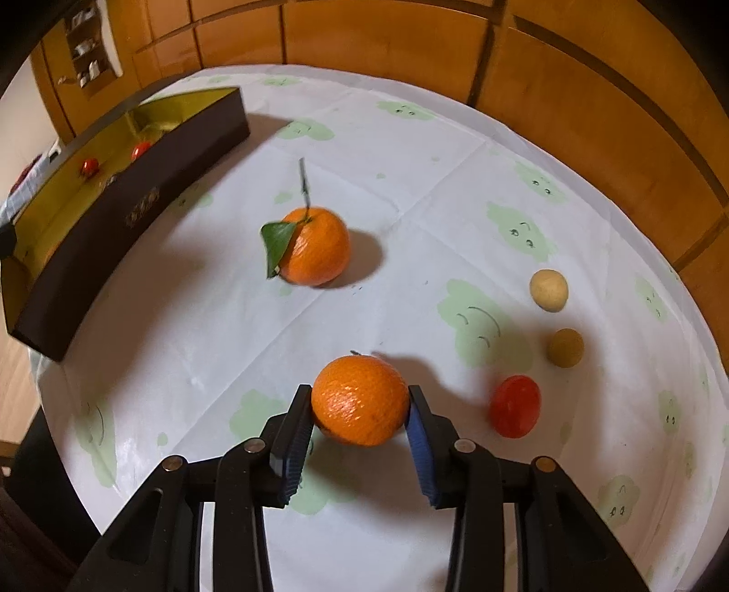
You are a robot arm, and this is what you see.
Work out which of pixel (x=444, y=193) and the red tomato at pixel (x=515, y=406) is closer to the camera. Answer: the red tomato at pixel (x=515, y=406)
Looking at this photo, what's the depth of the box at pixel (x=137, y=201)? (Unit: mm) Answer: around 141 mm
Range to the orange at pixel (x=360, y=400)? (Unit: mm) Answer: around 97 mm
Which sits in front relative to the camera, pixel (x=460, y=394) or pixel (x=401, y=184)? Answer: pixel (x=460, y=394)
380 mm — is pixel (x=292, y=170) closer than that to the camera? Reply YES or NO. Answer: YES
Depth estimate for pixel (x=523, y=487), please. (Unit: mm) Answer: around 61 mm
